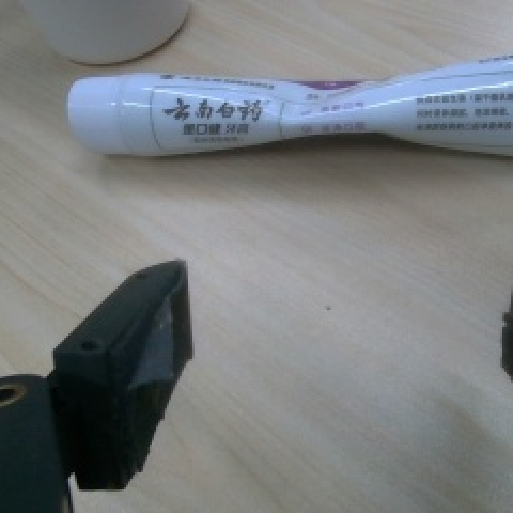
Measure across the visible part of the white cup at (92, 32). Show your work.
Real size ≈ 5.6 cm
Endpoints: (43, 32), (176, 32)
Size in pixels = 176 - 43 = 133 px
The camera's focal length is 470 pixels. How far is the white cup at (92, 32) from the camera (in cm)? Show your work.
Depth = focal length × real size / size in pixels = 470 × 5.6 / 133 = 19.8 cm
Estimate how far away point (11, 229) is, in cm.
16.7
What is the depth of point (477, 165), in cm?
16.4
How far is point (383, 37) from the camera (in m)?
0.205
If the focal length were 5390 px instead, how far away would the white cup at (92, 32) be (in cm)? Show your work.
Depth = focal length × real size / size in pixels = 5390 × 5.6 / 133 = 226.9 cm
